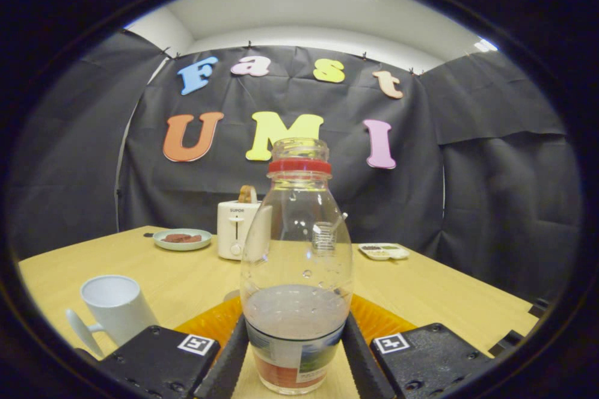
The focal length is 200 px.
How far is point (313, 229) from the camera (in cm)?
8.8
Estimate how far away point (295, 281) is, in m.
0.09
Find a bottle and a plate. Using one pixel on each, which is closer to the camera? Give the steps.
Bottle: at (297, 250), depth ≈ 8.6 cm
Plate: at (172, 246), depth ≈ 44.4 cm
Comparison: 8.6 < 44.4
Closer: bottle
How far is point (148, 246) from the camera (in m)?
0.45
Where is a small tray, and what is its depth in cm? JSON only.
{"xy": [380, 252], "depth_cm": 56.3}
